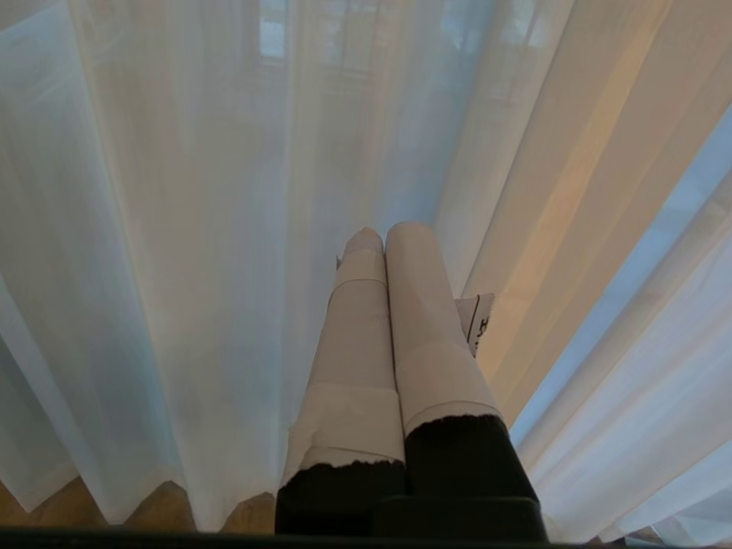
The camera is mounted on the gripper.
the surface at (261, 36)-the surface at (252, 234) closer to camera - The surface at (261, 36).
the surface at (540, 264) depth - 0.528 m.
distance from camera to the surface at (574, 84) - 0.411 m.
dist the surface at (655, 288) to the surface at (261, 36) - 0.554 m.
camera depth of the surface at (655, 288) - 0.637 m.
